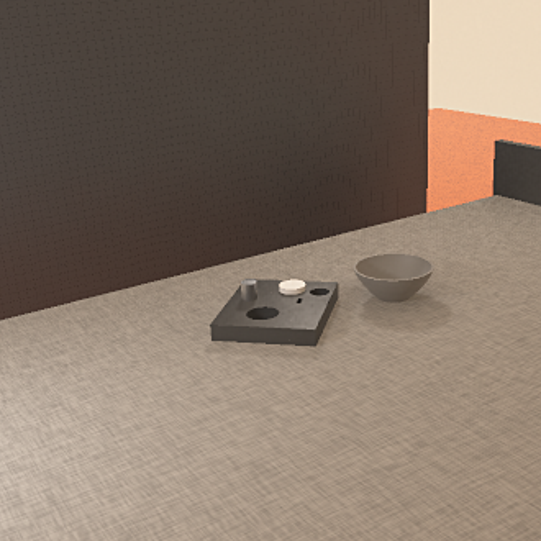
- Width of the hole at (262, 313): 47 millimeters
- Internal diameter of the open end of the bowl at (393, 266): 116 millimeters
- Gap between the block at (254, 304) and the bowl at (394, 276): 31 millimeters
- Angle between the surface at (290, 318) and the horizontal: 0 degrees
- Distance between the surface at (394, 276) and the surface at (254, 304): 242 millimeters
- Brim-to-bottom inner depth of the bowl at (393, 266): 45 millimeters
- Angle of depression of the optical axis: 20 degrees
